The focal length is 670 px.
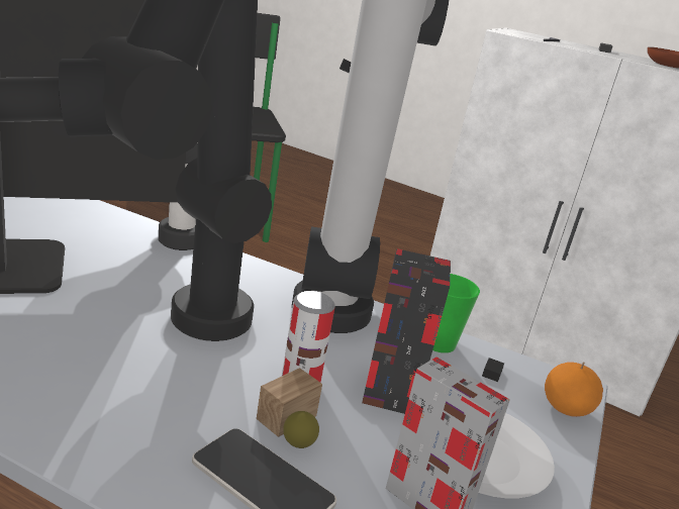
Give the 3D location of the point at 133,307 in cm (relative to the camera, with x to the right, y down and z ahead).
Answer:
(-31.1, 8.0, 101.0)

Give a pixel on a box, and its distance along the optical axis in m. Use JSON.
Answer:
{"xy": [445, 438], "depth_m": 0.689}

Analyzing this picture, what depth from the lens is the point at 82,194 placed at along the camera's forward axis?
103.2cm

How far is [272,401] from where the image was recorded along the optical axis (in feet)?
2.627

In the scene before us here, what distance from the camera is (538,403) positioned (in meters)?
0.965

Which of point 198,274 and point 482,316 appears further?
point 482,316

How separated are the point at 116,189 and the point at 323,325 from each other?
1.415ft

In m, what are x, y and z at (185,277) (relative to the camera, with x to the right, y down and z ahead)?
(-0.258, 0.038, 1.120)

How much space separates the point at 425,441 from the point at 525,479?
0.177 meters

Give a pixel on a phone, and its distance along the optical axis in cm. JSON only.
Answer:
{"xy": [259, 475], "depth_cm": 73.7}

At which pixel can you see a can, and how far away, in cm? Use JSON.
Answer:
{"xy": [308, 333], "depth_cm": 84.1}

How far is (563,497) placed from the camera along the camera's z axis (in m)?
0.801

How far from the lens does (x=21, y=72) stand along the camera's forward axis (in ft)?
3.046

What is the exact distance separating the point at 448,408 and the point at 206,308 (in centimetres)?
42.3

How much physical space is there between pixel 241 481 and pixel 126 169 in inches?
21.18

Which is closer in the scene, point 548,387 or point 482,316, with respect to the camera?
point 548,387

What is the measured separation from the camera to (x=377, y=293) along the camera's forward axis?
8.395 ft

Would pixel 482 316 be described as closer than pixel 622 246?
No

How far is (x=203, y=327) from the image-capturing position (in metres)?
0.951

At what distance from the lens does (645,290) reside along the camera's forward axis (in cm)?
199.3

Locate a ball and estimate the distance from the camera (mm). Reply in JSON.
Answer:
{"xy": [301, 429], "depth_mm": 775}
